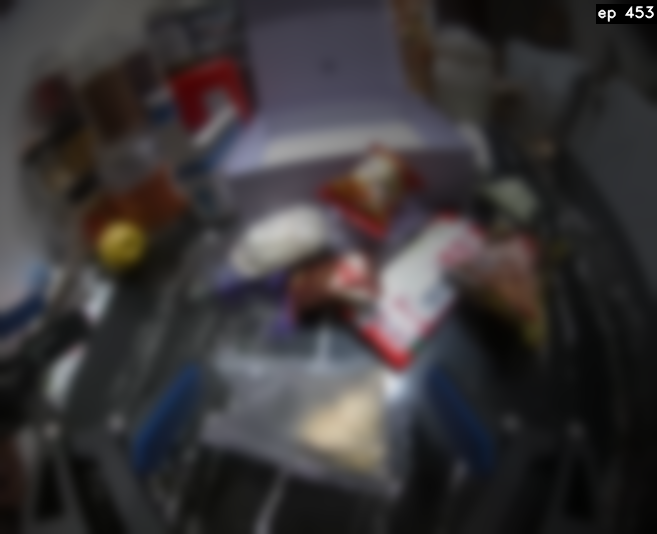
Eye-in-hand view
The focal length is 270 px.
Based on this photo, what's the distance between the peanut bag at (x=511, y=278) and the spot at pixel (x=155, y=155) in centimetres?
Close to 30.8 centimetres.

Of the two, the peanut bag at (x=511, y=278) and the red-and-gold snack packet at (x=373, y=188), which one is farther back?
The red-and-gold snack packet, I'd say.

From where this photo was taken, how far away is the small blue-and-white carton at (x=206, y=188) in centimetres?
Approximately 23.3 centimetres.

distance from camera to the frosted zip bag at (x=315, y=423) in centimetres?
It's about 11.4 centimetres away.

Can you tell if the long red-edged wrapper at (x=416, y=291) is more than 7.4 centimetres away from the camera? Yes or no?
yes

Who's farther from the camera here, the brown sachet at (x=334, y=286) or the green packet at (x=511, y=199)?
The green packet is more distant.

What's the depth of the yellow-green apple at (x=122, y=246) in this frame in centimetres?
It's 21.0 centimetres away.

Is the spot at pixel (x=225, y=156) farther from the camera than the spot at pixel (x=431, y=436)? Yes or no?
yes

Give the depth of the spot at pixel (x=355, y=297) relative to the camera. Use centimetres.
Estimated at 15.9 centimetres.

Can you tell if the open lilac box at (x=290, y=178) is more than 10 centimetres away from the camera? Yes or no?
yes

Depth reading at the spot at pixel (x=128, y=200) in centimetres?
The camera is 21.6 centimetres from the spot at pixel (x=128, y=200).

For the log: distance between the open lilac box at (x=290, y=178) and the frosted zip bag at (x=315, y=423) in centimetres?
17.9 centimetres or so.

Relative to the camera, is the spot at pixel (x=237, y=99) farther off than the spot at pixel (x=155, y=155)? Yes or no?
yes

